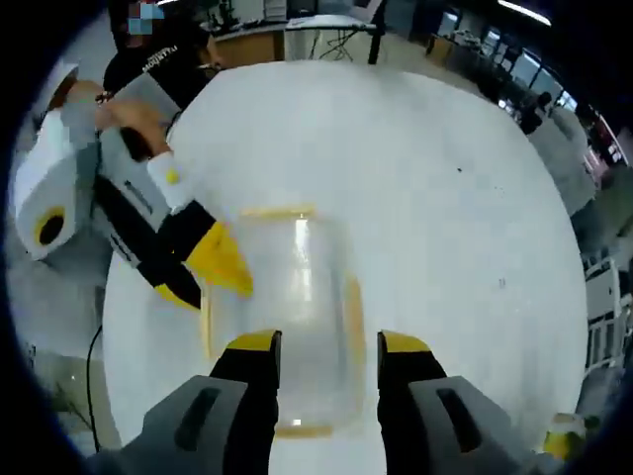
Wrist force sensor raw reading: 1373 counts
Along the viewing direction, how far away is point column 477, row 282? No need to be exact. It's roughly 231 mm from the lens.
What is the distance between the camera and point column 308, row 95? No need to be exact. Close to 371 mm.
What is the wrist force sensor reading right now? The wrist force sensor reads 1373 counts.
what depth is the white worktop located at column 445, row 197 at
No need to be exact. Looks like 281 mm.
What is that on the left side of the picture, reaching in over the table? It's another gripper device, grey, white and black with yellow tips, with a person's hand on it.
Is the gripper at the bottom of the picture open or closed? The gripper is open, with a clear gap between its two fingers.
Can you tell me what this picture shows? It shows a fisheye view of a white table with a clear, yellow-edged rectangular object on it, an open gripper at the bottom, a second gripper device on the left, and a room with people in the background.
